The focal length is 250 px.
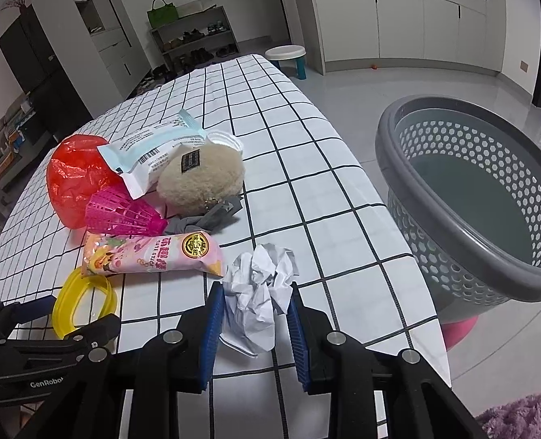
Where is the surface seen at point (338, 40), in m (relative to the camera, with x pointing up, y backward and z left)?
(1.127, -1.223, -0.441)

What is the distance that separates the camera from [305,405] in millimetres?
101

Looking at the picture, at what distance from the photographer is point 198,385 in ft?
0.190

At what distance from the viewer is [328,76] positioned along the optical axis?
54.73 inches

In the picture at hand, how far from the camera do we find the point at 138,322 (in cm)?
15.3

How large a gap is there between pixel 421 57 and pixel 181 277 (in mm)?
2097

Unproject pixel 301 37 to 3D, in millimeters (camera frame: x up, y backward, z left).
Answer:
(1339, -1465, -249)

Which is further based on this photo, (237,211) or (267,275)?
(237,211)

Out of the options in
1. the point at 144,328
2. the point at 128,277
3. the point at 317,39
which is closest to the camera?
the point at 144,328

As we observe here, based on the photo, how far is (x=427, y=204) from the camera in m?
0.144

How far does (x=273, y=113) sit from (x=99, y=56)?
1.917 meters

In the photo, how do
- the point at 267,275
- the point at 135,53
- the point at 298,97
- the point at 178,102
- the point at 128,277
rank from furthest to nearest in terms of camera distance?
the point at 135,53 > the point at 178,102 > the point at 298,97 > the point at 128,277 > the point at 267,275

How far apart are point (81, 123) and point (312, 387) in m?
3.061

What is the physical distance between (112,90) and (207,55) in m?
1.227

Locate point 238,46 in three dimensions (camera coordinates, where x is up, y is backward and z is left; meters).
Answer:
(1.880, -2.199, 0.310)

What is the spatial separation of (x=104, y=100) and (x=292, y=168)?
82.12 inches

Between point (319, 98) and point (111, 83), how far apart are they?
1.555 meters

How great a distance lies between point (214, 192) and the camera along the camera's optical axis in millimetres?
186

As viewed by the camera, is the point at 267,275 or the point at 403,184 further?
the point at 403,184

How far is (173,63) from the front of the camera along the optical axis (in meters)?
2.207

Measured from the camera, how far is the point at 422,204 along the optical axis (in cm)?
14.7

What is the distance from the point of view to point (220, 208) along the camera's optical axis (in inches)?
7.15
